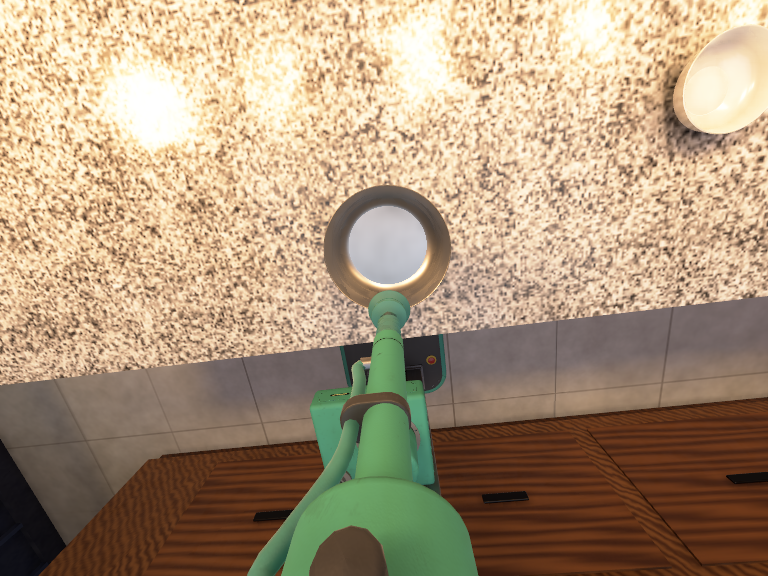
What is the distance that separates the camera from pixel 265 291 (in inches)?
25.24

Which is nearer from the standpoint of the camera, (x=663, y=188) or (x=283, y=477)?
(x=663, y=188)

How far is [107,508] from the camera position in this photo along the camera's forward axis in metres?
1.601

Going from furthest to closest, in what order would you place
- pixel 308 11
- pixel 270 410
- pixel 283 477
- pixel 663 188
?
pixel 270 410 > pixel 283 477 > pixel 663 188 > pixel 308 11

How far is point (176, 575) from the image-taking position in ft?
4.034

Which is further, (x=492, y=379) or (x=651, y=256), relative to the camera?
(x=492, y=379)

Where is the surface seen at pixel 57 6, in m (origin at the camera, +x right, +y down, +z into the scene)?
(-0.558, -0.481, 0.505)

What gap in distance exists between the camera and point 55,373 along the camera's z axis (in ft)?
2.348

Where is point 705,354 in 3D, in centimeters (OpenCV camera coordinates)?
(179.2, 37.1, 164.9)

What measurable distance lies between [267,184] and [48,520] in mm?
3311

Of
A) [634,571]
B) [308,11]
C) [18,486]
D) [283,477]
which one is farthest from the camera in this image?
[18,486]

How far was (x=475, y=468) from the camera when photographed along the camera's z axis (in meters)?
1.505

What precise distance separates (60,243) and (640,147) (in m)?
1.166

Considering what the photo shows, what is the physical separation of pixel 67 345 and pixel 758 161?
1482 mm

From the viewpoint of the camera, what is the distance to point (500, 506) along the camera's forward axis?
51.59 inches

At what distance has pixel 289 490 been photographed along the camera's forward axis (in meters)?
1.535

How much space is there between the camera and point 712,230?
57.9cm

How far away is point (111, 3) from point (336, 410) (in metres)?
0.910

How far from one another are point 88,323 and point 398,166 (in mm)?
776

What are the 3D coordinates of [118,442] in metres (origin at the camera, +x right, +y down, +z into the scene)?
(-1.743, 1.014, 1.942)

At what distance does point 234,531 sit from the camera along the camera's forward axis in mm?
1371

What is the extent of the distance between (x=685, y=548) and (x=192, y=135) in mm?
1997

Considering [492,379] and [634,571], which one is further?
[492,379]
